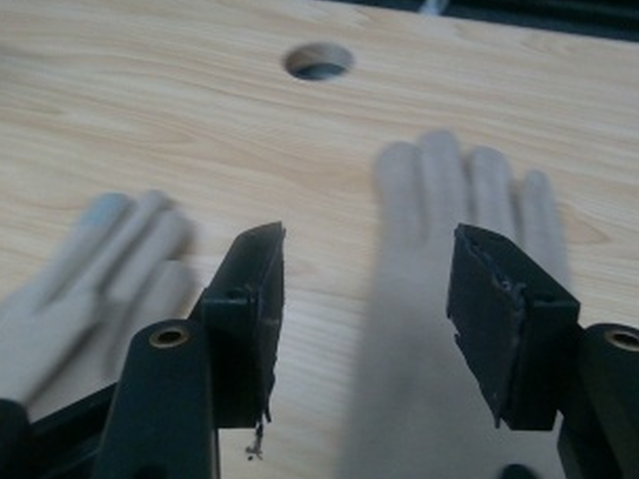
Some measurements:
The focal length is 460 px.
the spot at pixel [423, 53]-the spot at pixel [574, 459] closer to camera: The spot at pixel [574, 459].
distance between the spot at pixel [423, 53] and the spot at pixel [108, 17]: 26.0 centimeters.
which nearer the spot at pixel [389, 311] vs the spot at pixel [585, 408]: The spot at pixel [585, 408].
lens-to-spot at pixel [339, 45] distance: 33.4 centimeters.
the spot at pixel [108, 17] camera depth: 37.7 centimeters.
